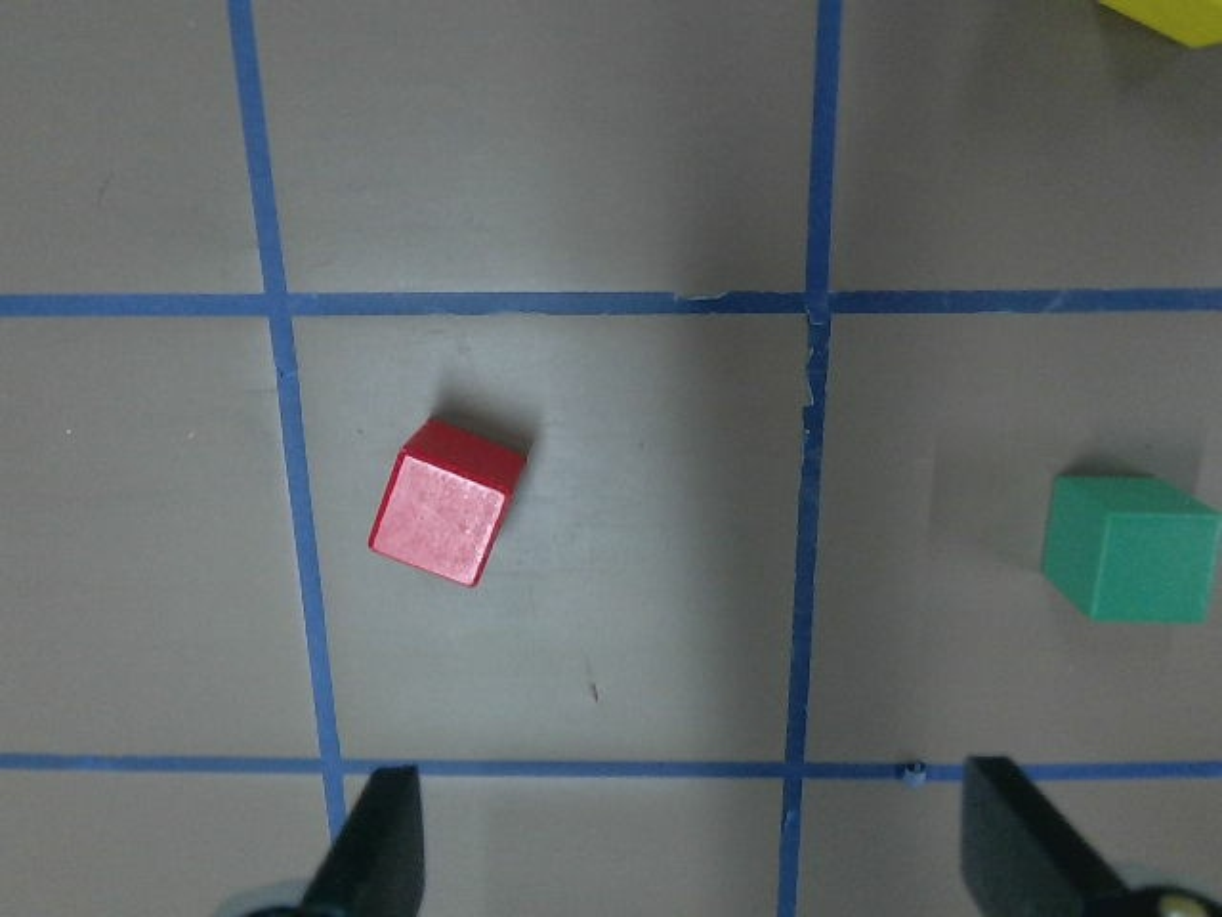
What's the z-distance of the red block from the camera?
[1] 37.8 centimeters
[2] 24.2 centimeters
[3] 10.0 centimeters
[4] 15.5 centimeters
1
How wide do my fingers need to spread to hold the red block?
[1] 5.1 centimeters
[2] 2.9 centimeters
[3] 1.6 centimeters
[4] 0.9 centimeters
1
